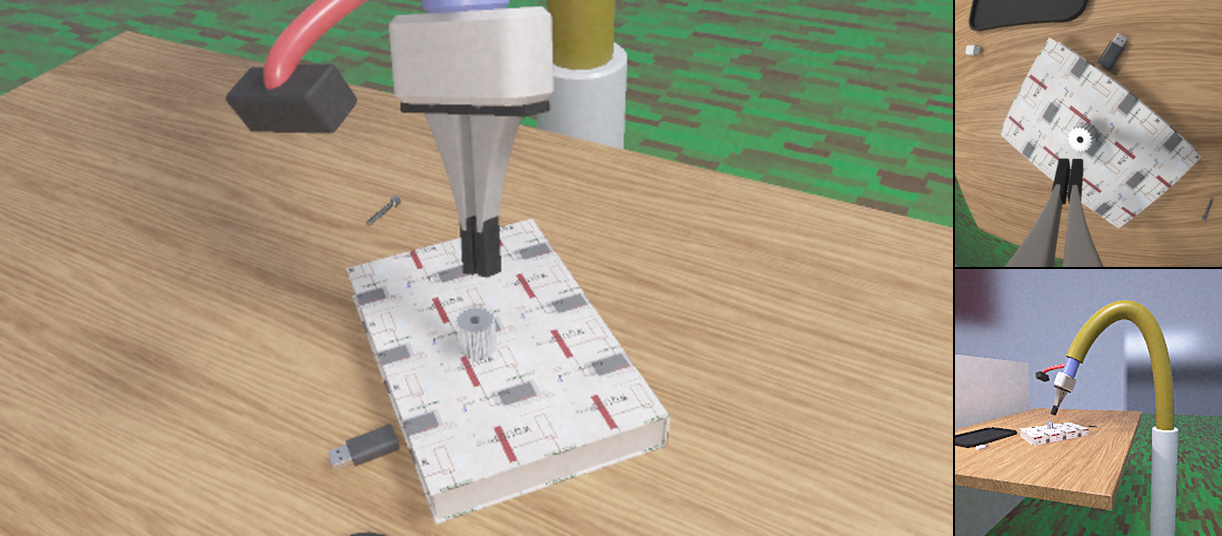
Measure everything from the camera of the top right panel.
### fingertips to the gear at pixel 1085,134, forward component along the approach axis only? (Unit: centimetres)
3.0 cm

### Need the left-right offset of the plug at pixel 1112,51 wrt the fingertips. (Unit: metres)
0.036 m to the right

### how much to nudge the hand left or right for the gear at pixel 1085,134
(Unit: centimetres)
1.1 cm to the right

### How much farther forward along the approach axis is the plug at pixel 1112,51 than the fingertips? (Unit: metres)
0.088 m

